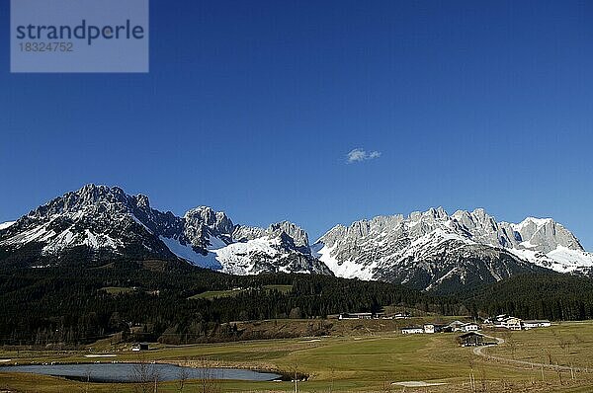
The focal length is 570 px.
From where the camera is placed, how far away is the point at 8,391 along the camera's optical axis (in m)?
68.4

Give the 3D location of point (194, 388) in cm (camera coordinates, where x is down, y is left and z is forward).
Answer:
(2320, 1235, 6938)

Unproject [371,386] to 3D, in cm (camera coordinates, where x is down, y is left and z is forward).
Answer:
(2178, -854, 6581)

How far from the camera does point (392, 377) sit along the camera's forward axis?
75.6 meters

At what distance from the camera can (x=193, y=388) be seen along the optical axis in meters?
69.5

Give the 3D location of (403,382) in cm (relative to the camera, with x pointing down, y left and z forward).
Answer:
(2244, -1292, 6925)

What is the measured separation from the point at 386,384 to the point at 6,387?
159ft

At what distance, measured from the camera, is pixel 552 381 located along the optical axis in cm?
5866

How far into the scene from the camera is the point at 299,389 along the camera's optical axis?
66312mm

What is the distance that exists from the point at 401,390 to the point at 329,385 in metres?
12.3

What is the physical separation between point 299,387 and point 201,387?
39.3 feet

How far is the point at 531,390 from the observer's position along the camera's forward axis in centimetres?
5191

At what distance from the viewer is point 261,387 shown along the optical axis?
2781 inches

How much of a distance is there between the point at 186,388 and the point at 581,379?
44.2 meters

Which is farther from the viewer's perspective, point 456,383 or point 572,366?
point 572,366

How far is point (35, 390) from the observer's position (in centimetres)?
7169

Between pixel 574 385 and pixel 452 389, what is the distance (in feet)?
36.9

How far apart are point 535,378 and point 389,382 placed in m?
16.4

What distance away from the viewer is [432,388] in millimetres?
60188

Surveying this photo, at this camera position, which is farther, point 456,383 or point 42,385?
point 42,385
